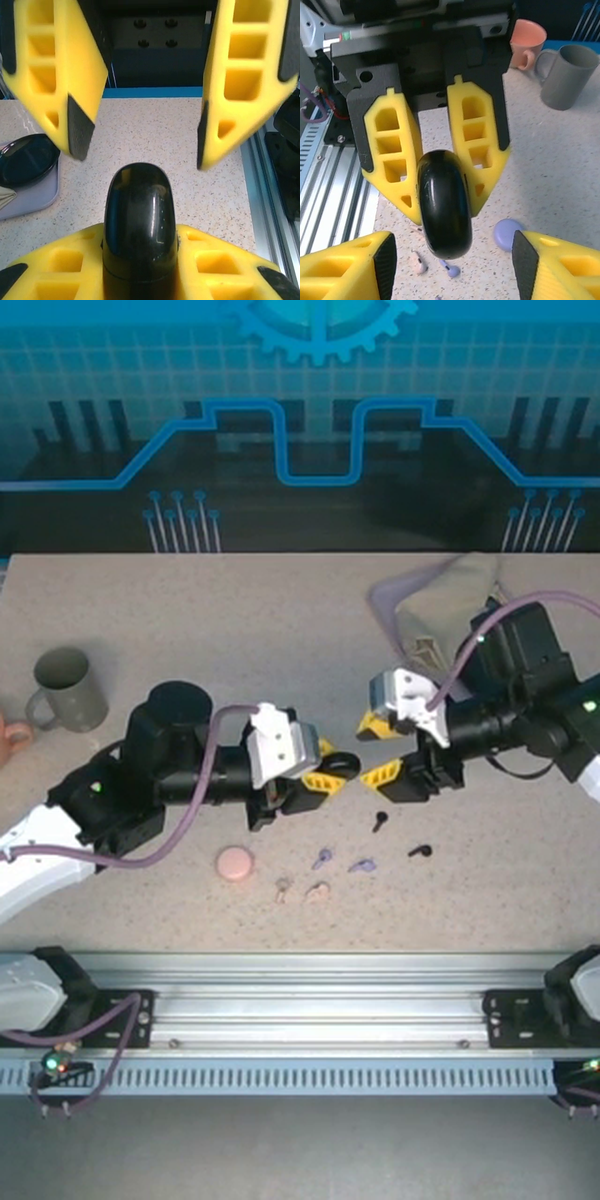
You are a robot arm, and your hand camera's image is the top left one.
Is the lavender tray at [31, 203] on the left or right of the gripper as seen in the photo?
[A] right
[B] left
[B] left
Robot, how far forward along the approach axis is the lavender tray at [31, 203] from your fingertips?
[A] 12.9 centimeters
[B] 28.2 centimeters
[B] 28.2 centimeters
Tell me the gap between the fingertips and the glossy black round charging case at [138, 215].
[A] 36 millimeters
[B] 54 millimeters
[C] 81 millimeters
[A] 36 millimeters
